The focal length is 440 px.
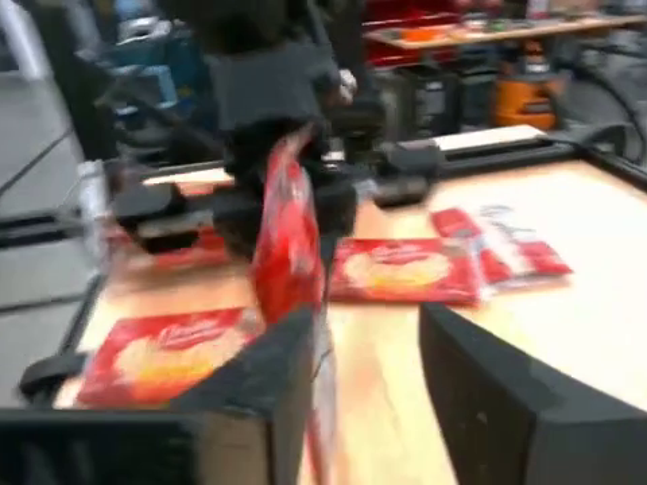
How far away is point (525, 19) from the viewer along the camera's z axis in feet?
9.491

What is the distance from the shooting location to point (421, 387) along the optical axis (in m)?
0.349

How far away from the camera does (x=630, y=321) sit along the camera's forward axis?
1.278 feet

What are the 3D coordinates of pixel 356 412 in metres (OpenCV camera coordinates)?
(0.025, 0.131, 0.334)

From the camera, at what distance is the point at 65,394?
37.2cm

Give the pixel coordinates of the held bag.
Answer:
(291, 235)

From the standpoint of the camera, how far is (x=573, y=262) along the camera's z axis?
0.470 meters

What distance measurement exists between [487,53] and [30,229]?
115.96 inches

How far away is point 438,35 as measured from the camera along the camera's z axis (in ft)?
8.950

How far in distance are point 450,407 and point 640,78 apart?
4013 millimetres

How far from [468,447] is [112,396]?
1.138 ft

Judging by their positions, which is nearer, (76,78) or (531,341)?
(531,341)

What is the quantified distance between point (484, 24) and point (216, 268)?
9.768ft

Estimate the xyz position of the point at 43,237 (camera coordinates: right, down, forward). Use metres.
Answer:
(-0.390, -0.007, 0.601)

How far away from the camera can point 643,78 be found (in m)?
3.114

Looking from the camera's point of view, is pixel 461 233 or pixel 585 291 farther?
pixel 461 233

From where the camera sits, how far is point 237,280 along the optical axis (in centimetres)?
49.1

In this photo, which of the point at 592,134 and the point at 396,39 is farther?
the point at 396,39
